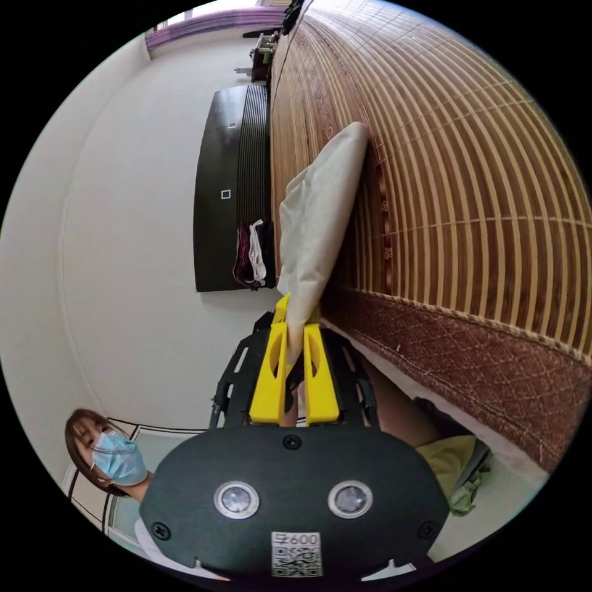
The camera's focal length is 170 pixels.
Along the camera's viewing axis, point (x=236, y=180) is 4ft out.
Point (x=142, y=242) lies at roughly 4ft from the camera.
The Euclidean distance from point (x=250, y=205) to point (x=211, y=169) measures 2ft.
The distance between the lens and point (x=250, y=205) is 5ft.
